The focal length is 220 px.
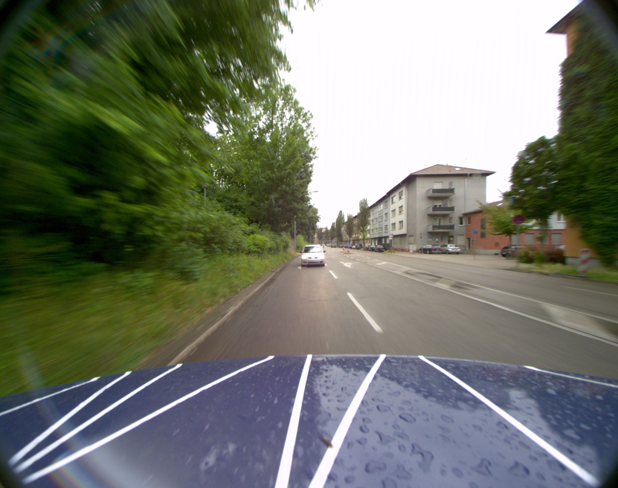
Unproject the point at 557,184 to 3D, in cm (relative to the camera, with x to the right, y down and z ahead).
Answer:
(1235, -311, 1084)

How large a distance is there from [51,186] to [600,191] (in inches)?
824

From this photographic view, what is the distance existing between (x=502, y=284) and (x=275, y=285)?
9234 mm

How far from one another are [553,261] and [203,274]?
21.0 metres

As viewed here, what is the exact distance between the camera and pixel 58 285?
3.38 meters

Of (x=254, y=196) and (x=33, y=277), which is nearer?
(x=33, y=277)

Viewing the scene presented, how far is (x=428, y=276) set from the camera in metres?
11.0

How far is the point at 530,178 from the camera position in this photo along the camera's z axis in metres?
12.0

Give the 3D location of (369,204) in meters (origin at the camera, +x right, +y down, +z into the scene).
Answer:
(16.85, -11.95, 61.78)

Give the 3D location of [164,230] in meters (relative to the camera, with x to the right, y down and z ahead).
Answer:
(-3.47, -0.37, 5.15)

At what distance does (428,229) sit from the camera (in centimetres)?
3619

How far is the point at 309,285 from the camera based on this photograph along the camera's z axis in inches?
362

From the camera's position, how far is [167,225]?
15.0 feet

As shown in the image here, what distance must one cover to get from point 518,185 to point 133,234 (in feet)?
56.7

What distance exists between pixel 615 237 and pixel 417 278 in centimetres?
1095

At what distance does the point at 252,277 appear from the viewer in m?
8.70

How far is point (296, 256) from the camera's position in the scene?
27878mm

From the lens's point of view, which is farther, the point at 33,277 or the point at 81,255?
the point at 81,255

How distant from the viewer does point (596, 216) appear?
12.0 metres

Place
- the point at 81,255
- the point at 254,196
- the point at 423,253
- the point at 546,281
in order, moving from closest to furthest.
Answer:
the point at 81,255
the point at 546,281
the point at 254,196
the point at 423,253

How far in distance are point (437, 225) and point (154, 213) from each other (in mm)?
40316

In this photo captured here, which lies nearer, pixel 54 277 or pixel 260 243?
pixel 54 277

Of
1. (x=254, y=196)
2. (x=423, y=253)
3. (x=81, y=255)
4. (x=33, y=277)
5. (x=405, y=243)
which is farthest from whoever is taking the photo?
(x=405, y=243)
